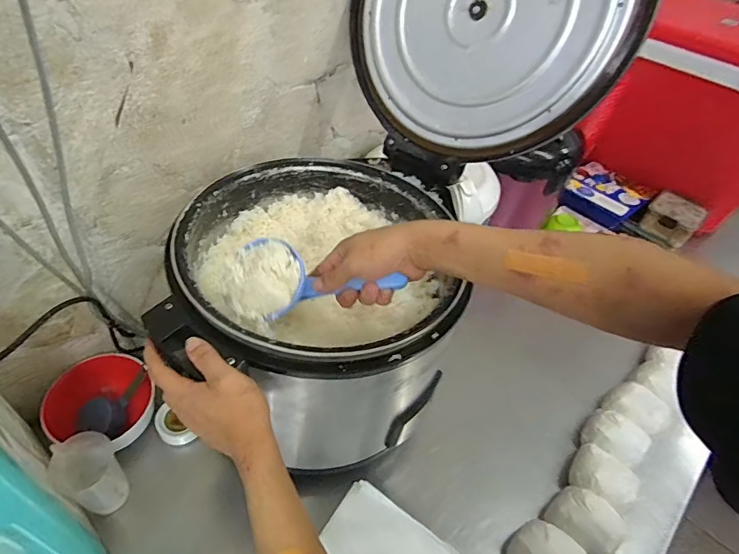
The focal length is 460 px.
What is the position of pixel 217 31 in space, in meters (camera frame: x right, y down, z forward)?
(-0.186, -0.299, 0.545)

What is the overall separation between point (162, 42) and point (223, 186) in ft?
0.61

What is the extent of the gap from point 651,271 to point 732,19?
108.5 cm

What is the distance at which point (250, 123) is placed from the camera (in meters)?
0.66

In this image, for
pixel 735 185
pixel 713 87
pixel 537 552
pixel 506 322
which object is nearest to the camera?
pixel 537 552

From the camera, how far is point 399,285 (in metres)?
0.51

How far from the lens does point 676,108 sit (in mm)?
1090

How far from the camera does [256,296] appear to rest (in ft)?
1.59

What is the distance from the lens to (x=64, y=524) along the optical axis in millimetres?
448

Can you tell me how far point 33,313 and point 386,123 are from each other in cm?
55.2

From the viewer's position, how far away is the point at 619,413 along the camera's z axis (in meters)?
0.76

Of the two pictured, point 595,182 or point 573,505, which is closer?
point 573,505

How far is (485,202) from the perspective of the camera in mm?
803

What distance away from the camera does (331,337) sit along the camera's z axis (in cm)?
60.2

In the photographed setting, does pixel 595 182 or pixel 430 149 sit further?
pixel 595 182

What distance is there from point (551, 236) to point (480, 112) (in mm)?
274

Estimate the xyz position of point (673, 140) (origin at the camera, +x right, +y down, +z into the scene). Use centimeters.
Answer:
(69.1, -31.6, 114.2)

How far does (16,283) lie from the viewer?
20.52 inches

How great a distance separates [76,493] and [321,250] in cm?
44.7

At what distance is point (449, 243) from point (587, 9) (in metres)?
0.32

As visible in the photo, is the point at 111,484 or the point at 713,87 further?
the point at 713,87

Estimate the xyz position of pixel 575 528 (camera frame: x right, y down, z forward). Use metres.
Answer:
(0.265, 0.327, 0.633)

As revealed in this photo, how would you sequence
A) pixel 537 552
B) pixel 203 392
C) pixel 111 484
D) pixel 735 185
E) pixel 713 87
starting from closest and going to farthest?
pixel 203 392 → pixel 111 484 → pixel 537 552 → pixel 713 87 → pixel 735 185
